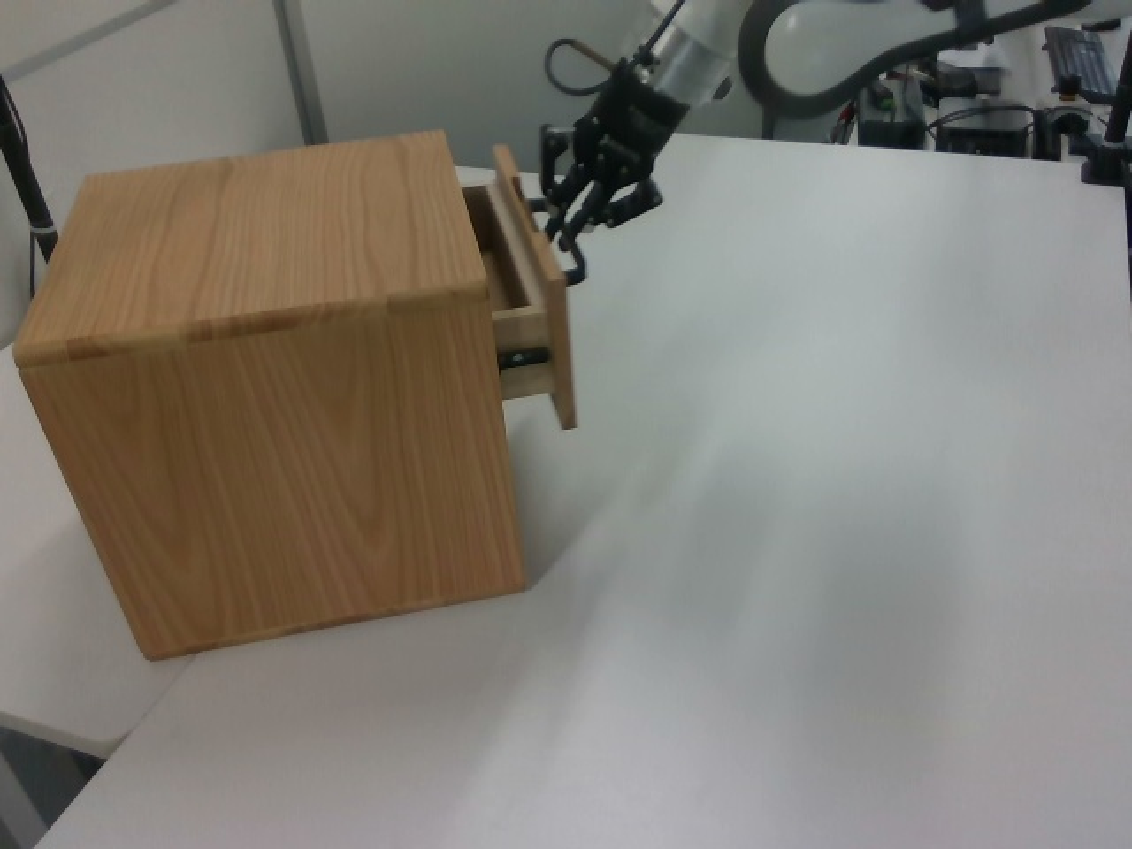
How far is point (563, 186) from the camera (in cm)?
100.4
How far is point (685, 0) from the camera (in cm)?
87.4
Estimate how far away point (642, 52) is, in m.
0.898
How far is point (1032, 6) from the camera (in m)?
0.764
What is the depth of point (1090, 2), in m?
0.775
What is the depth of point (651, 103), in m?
0.917
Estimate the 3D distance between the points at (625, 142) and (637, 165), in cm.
4.5
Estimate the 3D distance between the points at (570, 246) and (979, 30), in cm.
40.3
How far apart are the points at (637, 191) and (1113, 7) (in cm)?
40.6
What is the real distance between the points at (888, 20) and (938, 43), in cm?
4.0
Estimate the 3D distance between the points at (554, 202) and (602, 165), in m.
0.060
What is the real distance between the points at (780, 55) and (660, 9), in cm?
14.5
